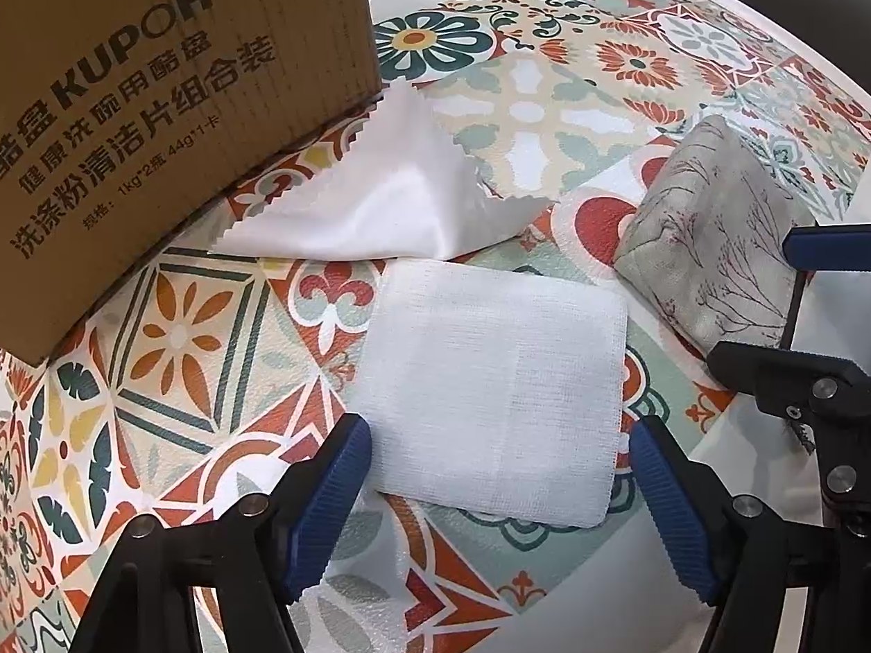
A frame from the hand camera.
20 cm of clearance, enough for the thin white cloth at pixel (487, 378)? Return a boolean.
true
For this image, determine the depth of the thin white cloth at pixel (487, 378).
~12.6 cm
